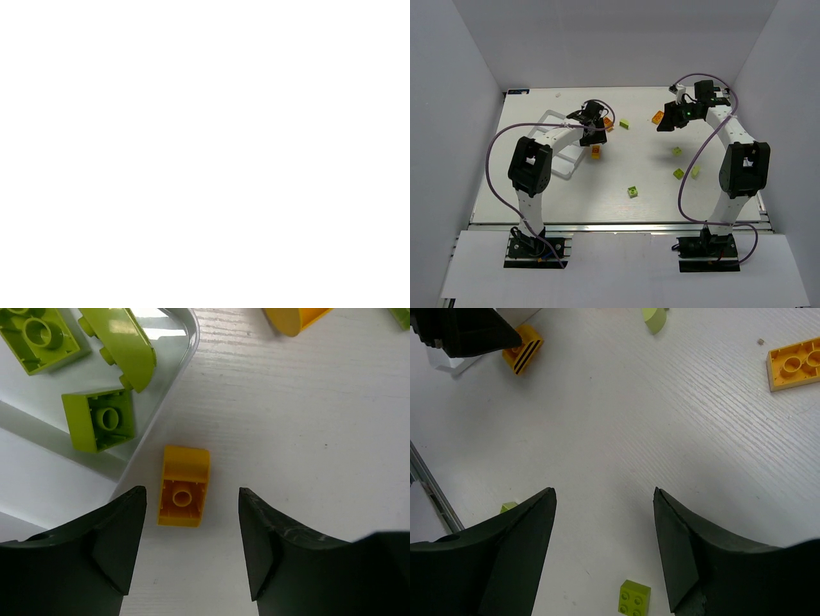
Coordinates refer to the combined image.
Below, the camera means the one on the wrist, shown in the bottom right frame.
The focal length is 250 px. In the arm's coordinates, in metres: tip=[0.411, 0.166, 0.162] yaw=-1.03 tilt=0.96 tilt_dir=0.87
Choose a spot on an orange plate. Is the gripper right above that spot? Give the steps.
Orange plate: at (794, 364)
Spot straight below the gripper: (663, 480)
Gap right in the picture ≈ 0.120 m
Gap up in the picture ≈ 0.106 m
Picture right, in the arm's axes = (cos(yaw), sin(yaw)) = (cos(-1.03), sin(-1.03)) = (0.515, -0.857)
Picture up, in the arm's axes = (-sin(yaw), cos(yaw)) = (0.857, 0.515)
Move = gap right × picture right + gap up × picture up = 0.120 × (0.515, -0.857) + 0.106 × (0.857, 0.515) = (0.153, -0.048) m
New position = tip + move = (0.411, 0.166) + (0.153, -0.048) = (0.564, 0.118) m
Length of the move = √(0.153² + (-0.048)²) = 0.160 m
Lined up (within 0.02 m)? 0.160 ≥ 0.02, so no
